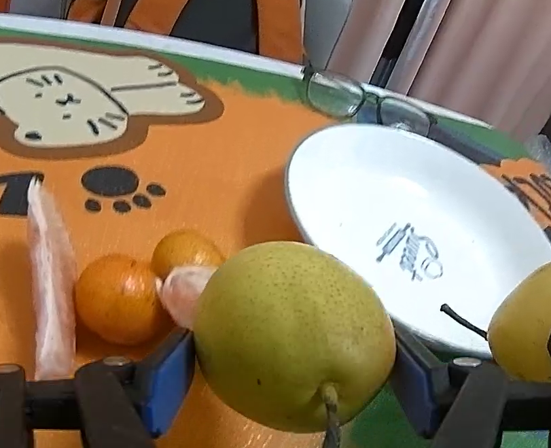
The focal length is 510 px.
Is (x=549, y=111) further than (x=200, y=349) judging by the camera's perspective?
Yes

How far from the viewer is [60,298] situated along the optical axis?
199mm

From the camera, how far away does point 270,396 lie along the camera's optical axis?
0.395 ft

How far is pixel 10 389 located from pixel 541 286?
0.168 metres

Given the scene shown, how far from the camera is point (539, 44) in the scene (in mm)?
1653

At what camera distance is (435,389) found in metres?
0.105

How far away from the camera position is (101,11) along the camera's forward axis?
0.650m

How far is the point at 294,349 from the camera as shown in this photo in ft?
0.389

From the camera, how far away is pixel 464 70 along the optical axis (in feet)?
5.598

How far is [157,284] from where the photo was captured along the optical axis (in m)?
0.218

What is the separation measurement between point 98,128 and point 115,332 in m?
0.187

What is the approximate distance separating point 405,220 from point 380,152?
56 millimetres

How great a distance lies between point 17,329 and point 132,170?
5.53 inches

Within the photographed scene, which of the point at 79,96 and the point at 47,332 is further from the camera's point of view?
the point at 79,96

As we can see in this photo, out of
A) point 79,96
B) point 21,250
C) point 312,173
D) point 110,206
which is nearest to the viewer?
point 21,250

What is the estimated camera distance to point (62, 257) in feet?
0.708

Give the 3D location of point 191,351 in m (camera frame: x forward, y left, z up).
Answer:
(0.133, 0.023, -0.034)

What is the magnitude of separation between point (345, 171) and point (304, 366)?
25.1 centimetres

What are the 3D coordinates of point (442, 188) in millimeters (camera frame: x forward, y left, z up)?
(381, -131, 28)

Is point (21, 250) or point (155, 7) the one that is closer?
point (21, 250)

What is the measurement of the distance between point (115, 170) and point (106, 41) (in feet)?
0.654

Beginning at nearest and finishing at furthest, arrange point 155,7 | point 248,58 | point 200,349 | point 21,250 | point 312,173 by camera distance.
point 200,349
point 21,250
point 312,173
point 248,58
point 155,7

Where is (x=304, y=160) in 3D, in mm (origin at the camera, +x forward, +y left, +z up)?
(323, -18, 41)
